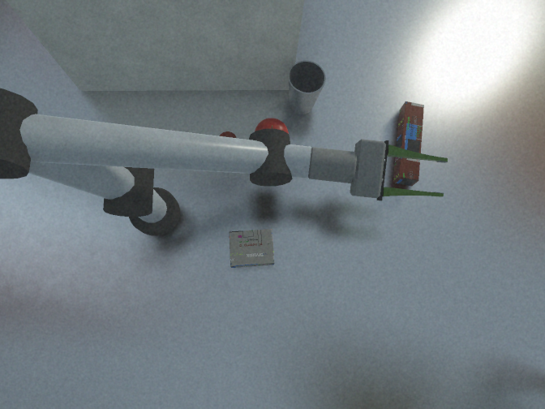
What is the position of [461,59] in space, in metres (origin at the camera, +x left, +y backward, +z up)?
(-0.495, -0.937, 0.378)

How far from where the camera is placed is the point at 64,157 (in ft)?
1.53

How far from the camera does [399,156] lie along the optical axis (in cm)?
63.8

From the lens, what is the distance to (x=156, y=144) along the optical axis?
0.52m

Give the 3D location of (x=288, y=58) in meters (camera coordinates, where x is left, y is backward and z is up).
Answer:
(-0.036, -0.779, 0.308)

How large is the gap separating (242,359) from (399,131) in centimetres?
60.7

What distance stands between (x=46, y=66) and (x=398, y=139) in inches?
32.71

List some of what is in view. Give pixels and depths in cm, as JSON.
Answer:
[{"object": "box", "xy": [409, 141], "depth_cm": 82.4}, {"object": "cup", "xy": [305, 82], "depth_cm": 85.2}]

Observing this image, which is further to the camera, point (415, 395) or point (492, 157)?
point (492, 157)

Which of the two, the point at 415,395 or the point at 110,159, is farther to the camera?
the point at 415,395

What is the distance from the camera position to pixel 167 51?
29.59 inches

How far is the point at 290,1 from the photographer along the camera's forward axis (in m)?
0.64

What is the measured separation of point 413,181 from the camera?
80.9 cm

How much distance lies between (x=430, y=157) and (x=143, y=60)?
23.45 inches

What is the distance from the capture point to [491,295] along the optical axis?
0.78m

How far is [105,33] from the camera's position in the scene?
70.1 centimetres

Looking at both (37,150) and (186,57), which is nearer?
(37,150)

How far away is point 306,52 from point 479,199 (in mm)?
549
